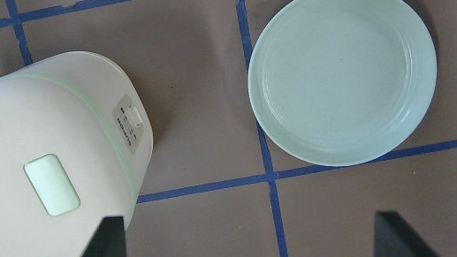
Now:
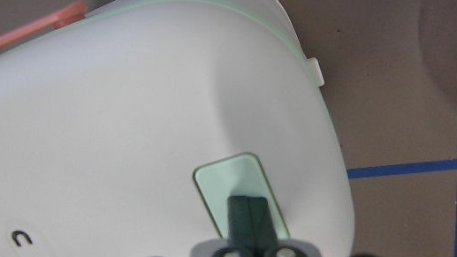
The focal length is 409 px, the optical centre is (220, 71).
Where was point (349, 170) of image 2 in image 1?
[193, 186]
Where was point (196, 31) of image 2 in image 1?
[24, 93]
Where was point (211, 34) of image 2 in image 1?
[32, 94]
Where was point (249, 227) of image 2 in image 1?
on the gripper
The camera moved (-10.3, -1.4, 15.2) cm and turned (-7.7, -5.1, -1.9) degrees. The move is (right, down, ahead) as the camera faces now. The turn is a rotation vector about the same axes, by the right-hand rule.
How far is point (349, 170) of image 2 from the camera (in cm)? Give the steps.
Match in image 1: (193, 186)
Lens distortion: small
With the camera's turn undone = (193, 186) rotated by (7.7, 5.1, 1.9) degrees = (227, 128)
Parallax in x = 227 − 349 = -122 px
Pixels from centre = 227 − 220 = 7 px
Depth = (focal length × move right − pixels from centre × move ahead) / parallax = (409 × (-10.3) − 7 × 15.2) / (-122) = (-4212.7 − 106.4) / (-122) = -4319.1 / (-122) = 35.4 cm
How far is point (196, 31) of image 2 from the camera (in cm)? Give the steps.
Match in image 1: (24, 93)
Lens distortion: small
With the camera's turn undone = (24, 93) rotated by (7.7, 5.1, 1.9) degrees = (67, 32)
Parallax in x = 67 − 196 = -129 px
Pixels from centre = 67 − 220 = -153 px
Depth = (focal length × move right − pixels from centre × move ahead) / parallax = (409 × (-10.3) − (-153) × 15.2) / (-129) = (-4212.7 − (-2325.6)) / (-129) = -1887.1 / (-129) = 14.6 cm
